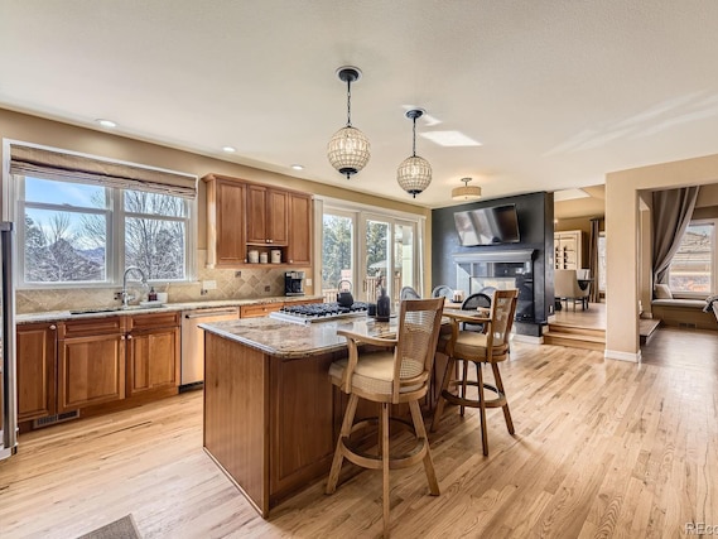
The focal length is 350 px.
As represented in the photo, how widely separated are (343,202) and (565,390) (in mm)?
3932

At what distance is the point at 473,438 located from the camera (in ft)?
8.61

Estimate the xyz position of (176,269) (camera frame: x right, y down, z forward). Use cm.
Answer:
(-210, 0, 400)

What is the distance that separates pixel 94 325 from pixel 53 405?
0.67m

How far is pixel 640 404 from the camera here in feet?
10.6

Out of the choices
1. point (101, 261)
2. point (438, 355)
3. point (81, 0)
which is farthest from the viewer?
point (101, 261)

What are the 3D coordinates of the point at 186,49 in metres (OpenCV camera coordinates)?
(-1.07, -1.36, 2.16)

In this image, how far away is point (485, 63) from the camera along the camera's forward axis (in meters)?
2.25

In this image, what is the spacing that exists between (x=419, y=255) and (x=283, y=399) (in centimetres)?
575

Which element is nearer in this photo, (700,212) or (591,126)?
(591,126)

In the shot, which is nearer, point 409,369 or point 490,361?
point 409,369

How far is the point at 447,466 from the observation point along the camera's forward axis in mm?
2261

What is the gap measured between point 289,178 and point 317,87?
2.46m

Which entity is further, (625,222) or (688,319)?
(688,319)

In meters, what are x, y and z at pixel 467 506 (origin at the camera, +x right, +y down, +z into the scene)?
(0.59, 1.29, 1.88)

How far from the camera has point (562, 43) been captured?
6.69 ft

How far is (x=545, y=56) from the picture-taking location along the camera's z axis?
2.16m

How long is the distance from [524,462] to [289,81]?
3104 mm

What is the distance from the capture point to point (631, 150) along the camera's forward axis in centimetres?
388

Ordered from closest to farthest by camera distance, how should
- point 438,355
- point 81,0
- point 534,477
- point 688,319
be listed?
point 81,0
point 534,477
point 438,355
point 688,319

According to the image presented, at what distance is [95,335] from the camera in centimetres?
299

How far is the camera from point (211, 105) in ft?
9.51

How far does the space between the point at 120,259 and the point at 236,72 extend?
2.36 meters
